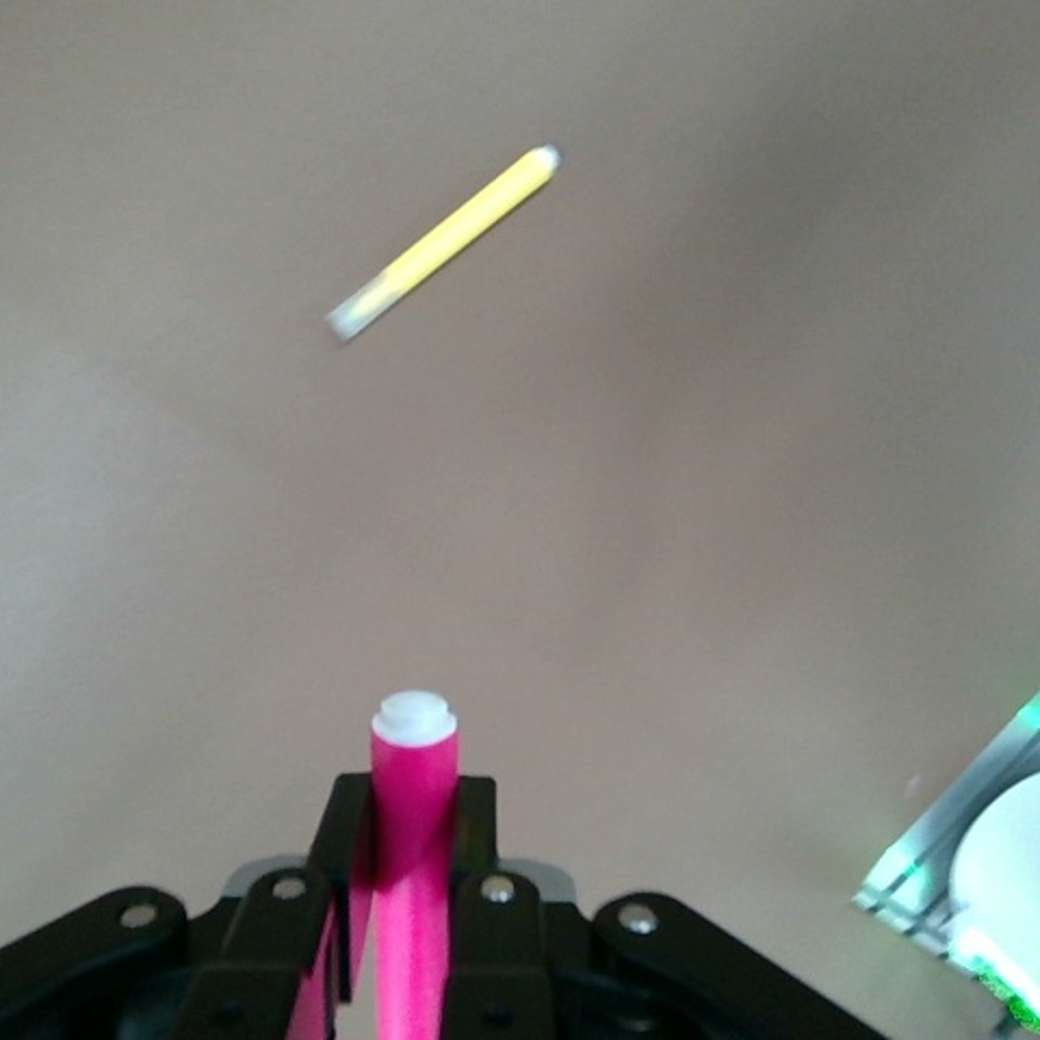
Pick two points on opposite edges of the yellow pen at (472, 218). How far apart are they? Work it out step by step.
Real size ≈ 13.7 cm
Opposite edges: (334, 330), (555, 152)
Size in pixels = √((555 - 334)² + (330 - 152)²) = 284 px
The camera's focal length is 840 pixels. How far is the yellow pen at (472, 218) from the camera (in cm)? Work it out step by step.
Distance = focal length × real size / size in pixels = 840 × 13.7 / 284 = 40.5 cm
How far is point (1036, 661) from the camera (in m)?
0.53
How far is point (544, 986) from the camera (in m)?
0.09
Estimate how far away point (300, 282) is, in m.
0.41
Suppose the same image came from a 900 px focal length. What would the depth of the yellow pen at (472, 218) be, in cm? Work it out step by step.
Distance = focal length × real size / size in pixels = 900 × 13.7 / 284 = 43.4 cm
